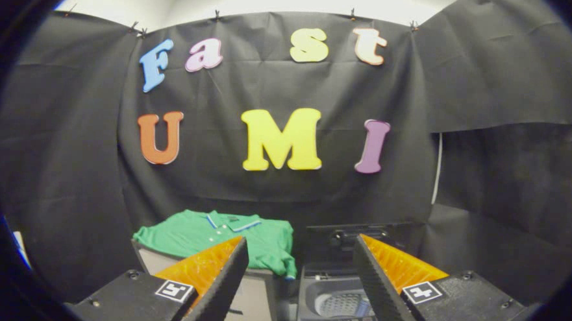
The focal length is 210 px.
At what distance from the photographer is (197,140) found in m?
0.995

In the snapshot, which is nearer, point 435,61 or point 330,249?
point 330,249

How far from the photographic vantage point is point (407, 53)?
0.887 meters

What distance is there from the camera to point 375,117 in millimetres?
940

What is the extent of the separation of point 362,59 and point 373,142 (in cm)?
49.3

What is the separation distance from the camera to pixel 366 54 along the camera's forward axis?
90.5cm

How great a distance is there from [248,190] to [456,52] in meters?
1.241

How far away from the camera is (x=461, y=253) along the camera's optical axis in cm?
61.9

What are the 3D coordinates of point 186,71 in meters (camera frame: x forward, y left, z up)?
(0.961, 0.547, 0.544)

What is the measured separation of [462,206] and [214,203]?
1201mm

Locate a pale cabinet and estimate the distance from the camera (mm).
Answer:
(248, 318), 401 mm

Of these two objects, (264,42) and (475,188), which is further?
(264,42)

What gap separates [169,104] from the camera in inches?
38.55

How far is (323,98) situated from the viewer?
3.075 feet

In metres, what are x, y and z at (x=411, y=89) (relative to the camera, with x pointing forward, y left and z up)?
(0.911, -0.640, 0.430)

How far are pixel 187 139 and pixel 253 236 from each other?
2.358ft

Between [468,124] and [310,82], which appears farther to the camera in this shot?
[310,82]

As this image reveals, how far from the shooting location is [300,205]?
3.383 ft

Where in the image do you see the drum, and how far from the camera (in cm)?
[343,305], 59.4 cm

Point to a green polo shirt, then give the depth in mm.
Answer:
[221,235], 518 mm
